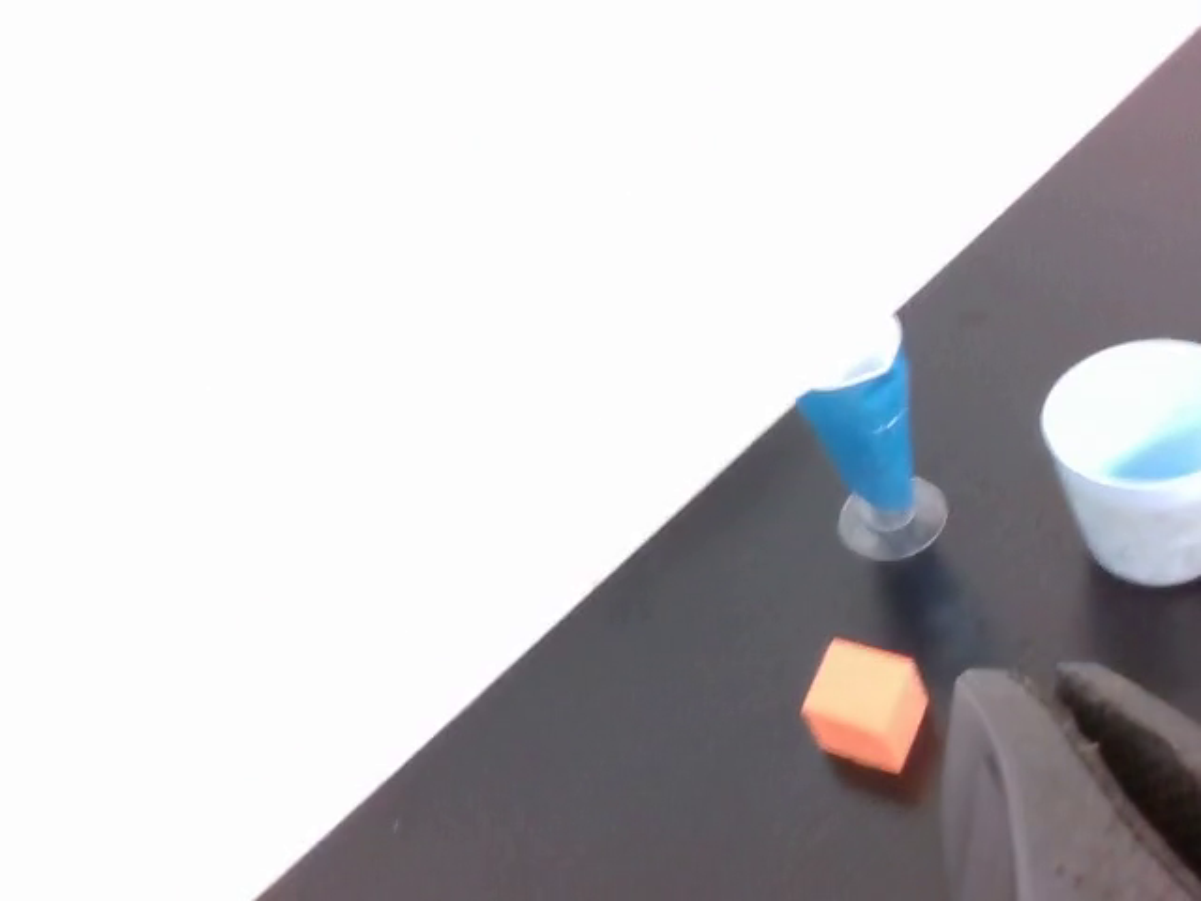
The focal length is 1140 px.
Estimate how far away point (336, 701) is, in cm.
56.8
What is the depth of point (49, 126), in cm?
38.4
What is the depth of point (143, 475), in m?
0.457
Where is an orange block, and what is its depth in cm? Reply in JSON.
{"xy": [866, 702], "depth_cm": 48.3}
